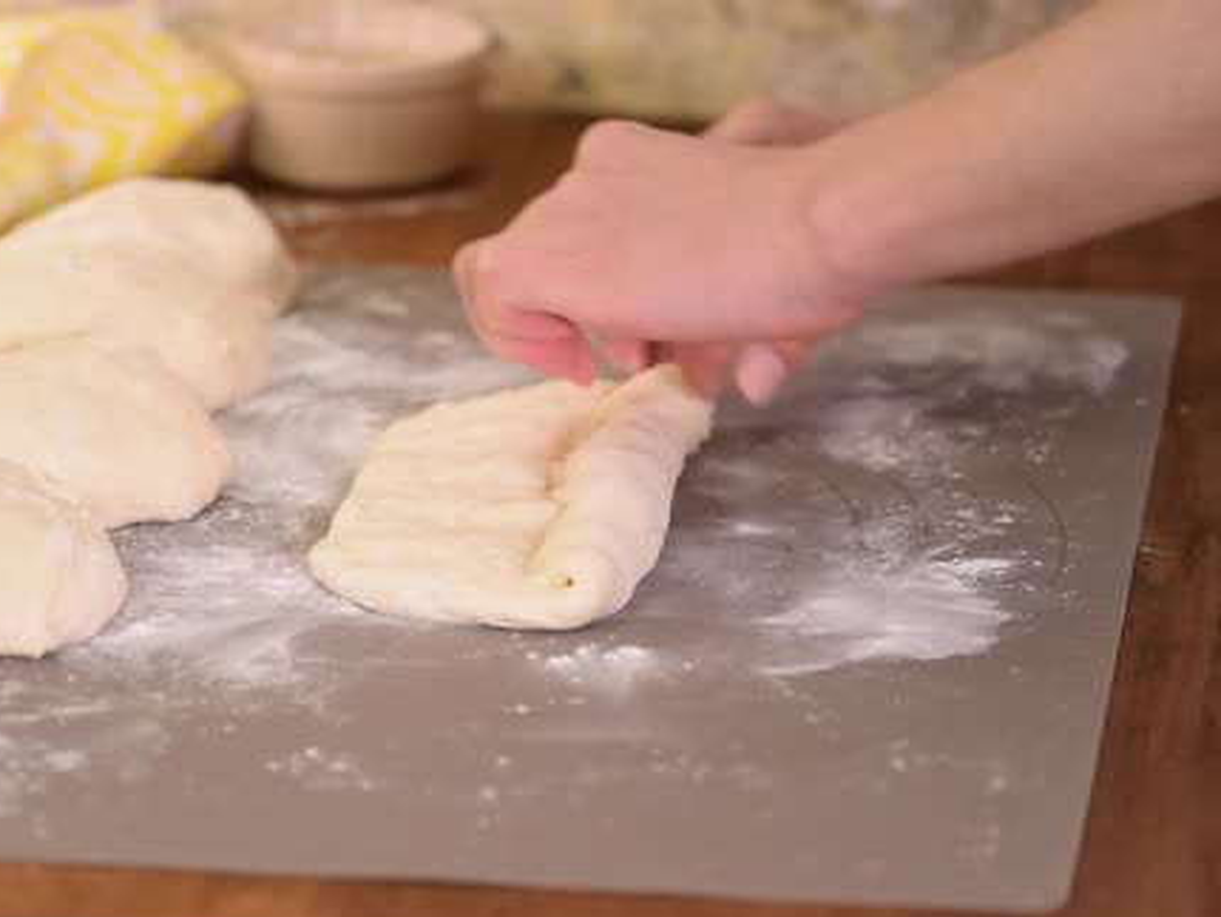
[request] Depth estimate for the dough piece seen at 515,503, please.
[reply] 1.29 meters.
